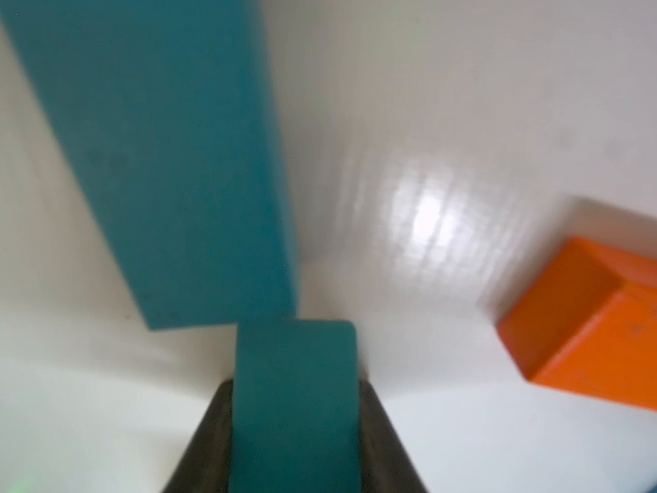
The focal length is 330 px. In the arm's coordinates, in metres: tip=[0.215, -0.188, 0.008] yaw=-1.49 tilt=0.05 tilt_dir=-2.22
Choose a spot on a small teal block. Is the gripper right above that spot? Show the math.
Small teal block: pixel (296, 405)
Going straight down, the gripper lands at: (296, 400)
Offset right in the image ~ -0.001 m
Offset up in the image ~ 0.016 m
Image right, in the arm's axes = (cos(yaw), sin(yaw)) = (cos(-1.49), sin(-1.49)) = (0.081, -0.997)
Image up, in the arm's axes = (-sin(yaw), cos(yaw)) = (0.997, 0.081)
Move = offset right * image right + offset up * image up = -0.001 * (0.081, -0.997) + 0.016 * (0.997, 0.081) = (0.016, 0.002) m
Goal = tip + move = (0.215, -0.188) + (0.016, 0.002) = (0.231, -0.186) m
Length of the move = sqrt(0.016**2 + 0.002**2) = 0.016 m
Lined up (within 0.02 m)? 0.016 < 0.02, so yes
